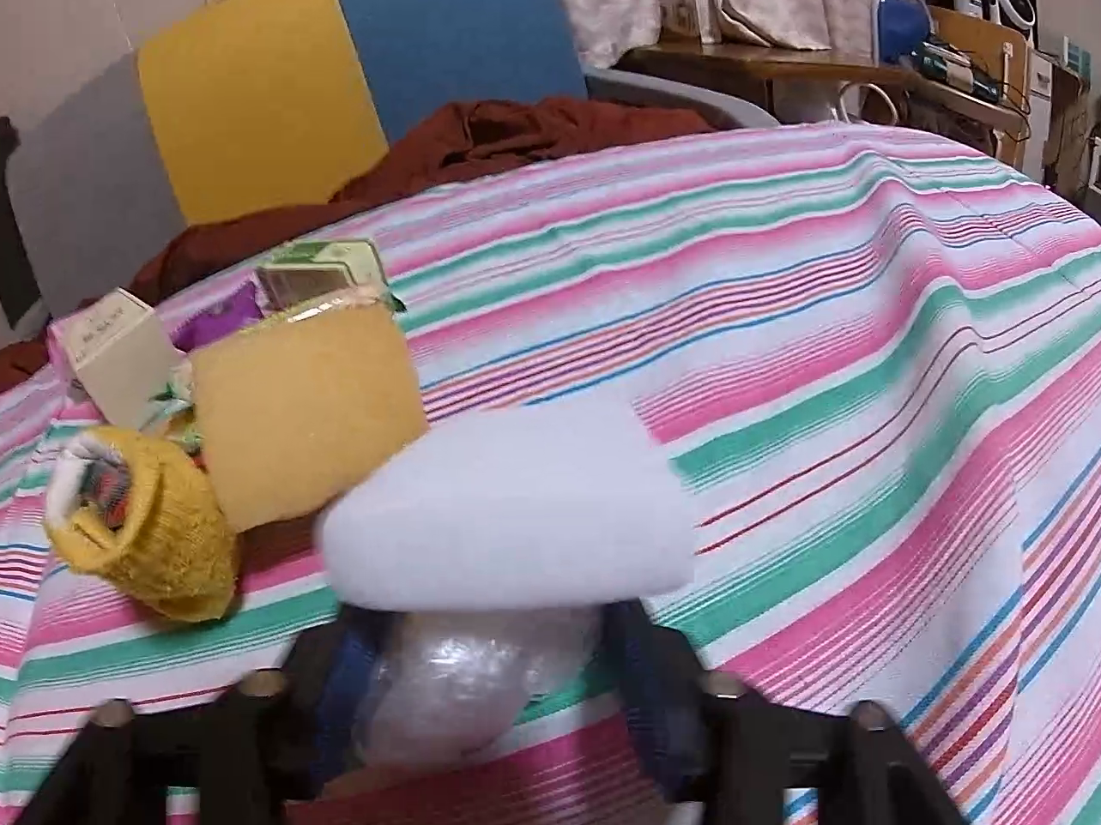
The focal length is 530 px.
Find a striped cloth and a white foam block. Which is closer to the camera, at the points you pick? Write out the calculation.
Striped cloth: pixel (914, 389), depth ≈ 14.3 cm
White foam block: pixel (547, 506), depth ≈ 7.9 cm
Compare the depths: 7.9 < 14.3
Answer: white foam block
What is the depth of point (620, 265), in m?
0.246
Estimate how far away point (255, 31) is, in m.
0.625
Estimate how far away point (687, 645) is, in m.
0.088
